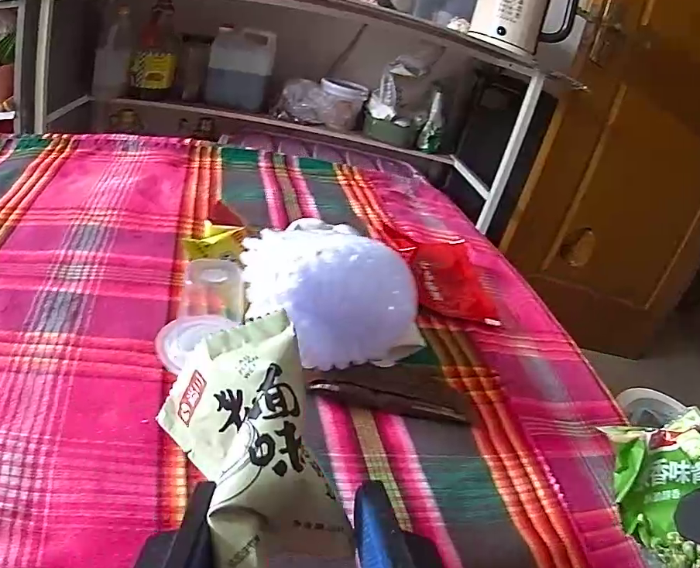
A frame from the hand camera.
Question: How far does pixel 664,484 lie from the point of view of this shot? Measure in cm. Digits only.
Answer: 14

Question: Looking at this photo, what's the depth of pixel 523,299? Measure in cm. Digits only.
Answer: 36

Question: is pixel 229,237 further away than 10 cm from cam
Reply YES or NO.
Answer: YES

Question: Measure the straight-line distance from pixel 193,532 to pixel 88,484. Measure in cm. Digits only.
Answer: 8

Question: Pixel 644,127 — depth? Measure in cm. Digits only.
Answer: 104

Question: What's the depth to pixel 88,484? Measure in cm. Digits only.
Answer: 13

